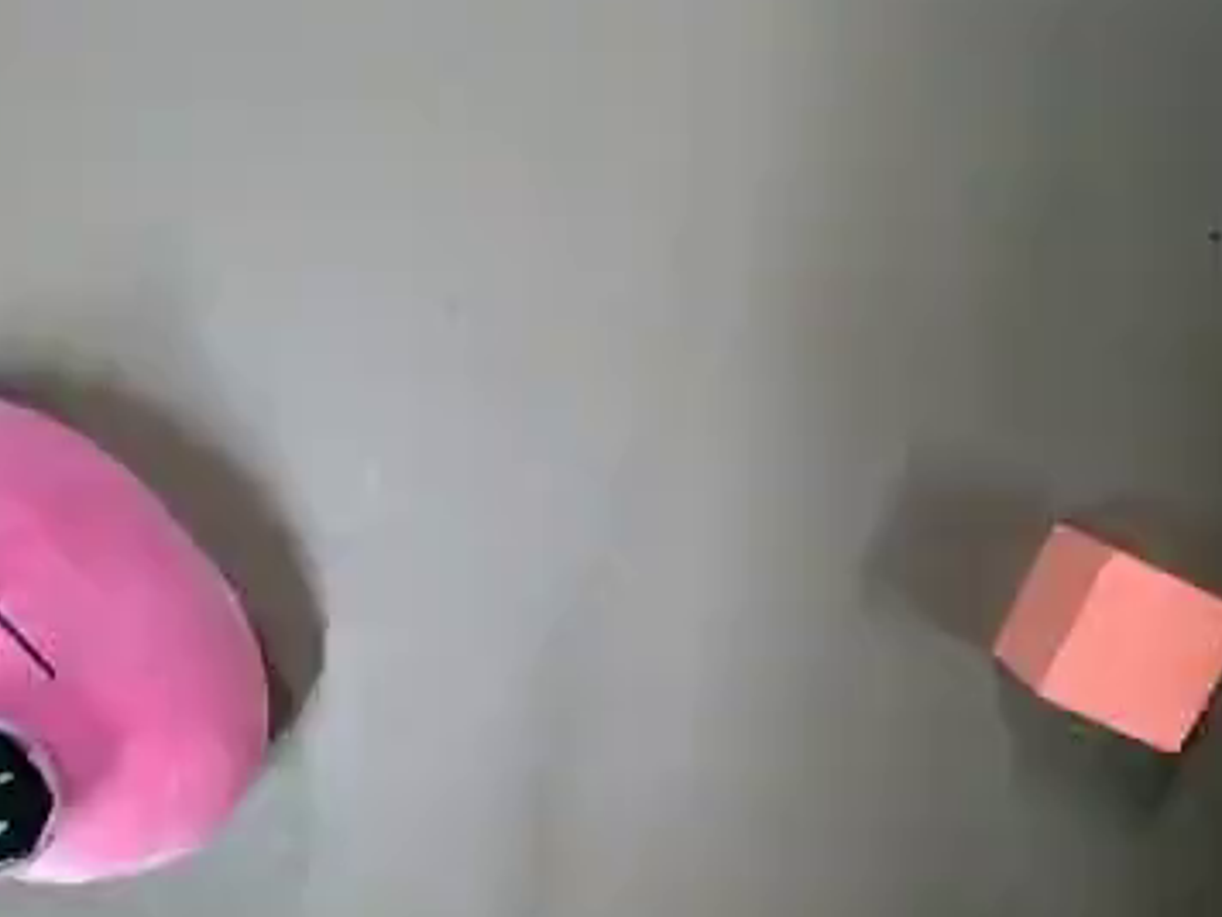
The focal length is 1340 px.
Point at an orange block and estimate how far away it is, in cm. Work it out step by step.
Pixel: (1107, 633)
Edge pixels: (1021, 595), (1213, 686)
Size in pixels = sqrt((1213 - 1021)**2 + (686 - 595)**2) = 212 px
True size ~ 8.0 cm
Depth = focal length * true size / size in pixels = 1340 * 8.0 / 212 = 50.6 cm
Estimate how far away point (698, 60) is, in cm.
51.4
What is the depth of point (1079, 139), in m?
0.516
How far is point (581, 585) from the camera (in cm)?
56.0
